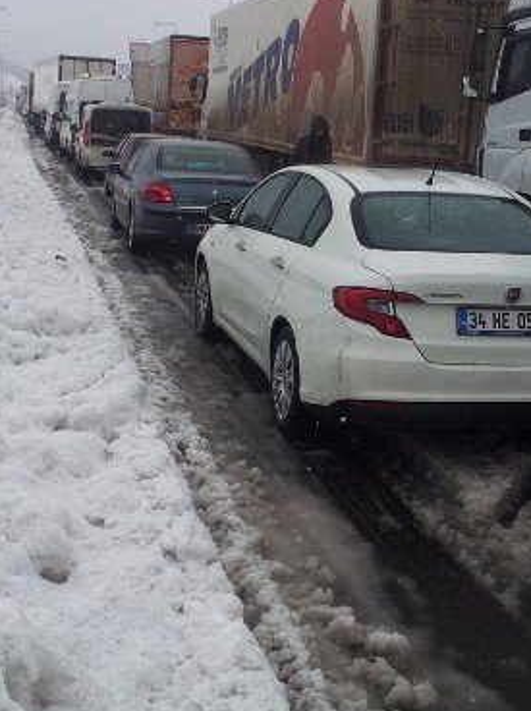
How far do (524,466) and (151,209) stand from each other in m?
7.59

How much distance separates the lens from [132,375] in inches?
249

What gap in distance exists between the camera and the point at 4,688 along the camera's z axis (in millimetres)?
2945

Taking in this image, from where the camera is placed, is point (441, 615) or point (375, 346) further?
point (375, 346)

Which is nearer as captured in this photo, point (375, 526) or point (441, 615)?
point (441, 615)

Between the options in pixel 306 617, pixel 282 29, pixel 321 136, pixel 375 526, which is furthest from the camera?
pixel 282 29

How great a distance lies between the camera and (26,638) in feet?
10.4

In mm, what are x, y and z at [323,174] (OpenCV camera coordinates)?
(379, -1180, 6334)

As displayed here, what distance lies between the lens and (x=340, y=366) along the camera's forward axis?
16.5 feet

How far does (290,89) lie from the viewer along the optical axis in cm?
1579

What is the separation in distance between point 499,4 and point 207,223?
4476mm

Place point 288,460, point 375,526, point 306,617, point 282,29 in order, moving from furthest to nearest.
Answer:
point 282,29
point 288,460
point 375,526
point 306,617

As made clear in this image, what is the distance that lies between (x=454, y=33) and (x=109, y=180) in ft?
21.7

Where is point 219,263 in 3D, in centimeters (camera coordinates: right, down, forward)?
(-36, -72, 763)

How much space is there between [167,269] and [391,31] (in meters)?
3.96

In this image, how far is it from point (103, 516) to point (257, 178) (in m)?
8.37

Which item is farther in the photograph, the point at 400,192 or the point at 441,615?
the point at 400,192

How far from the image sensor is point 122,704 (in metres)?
3.14

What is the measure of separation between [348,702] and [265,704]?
1.11 feet

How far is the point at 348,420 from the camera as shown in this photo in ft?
16.6

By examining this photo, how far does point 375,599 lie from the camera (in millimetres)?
3987

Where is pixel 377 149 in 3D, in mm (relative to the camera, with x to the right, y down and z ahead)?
(1378, -2528, 11884)

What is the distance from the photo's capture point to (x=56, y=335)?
7628mm
